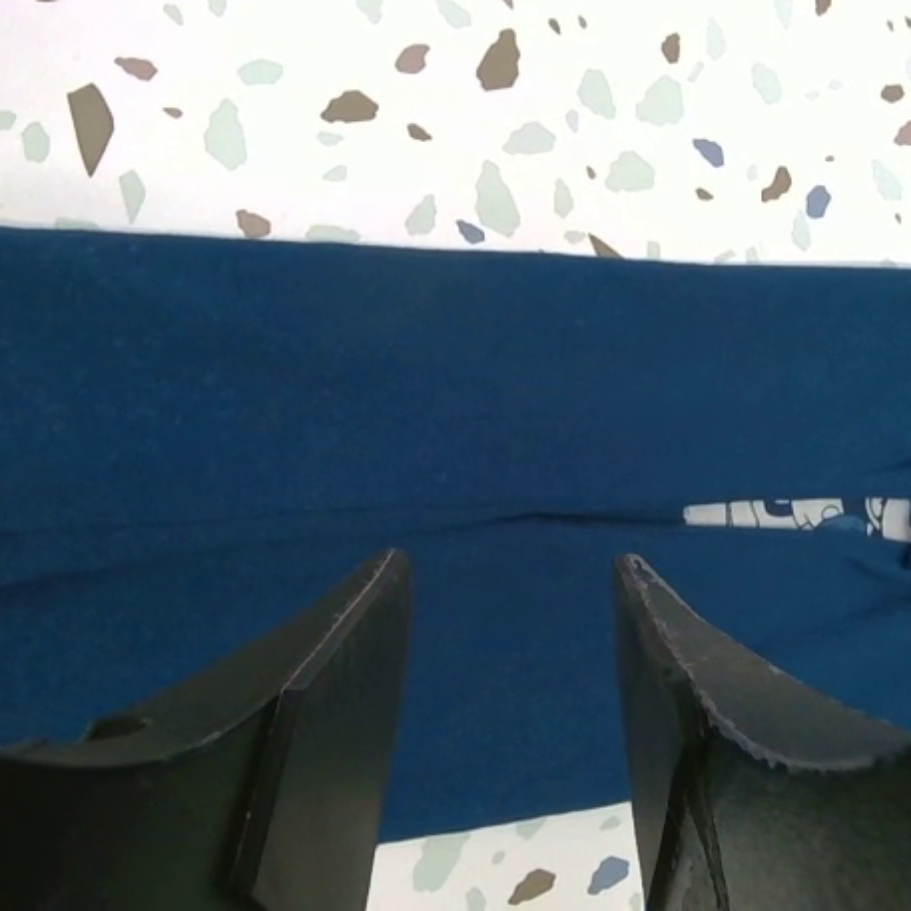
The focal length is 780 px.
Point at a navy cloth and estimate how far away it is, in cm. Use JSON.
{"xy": [164, 433], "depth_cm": 23.6}
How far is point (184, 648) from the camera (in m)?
0.238
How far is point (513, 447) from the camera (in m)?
0.277
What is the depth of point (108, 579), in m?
0.230
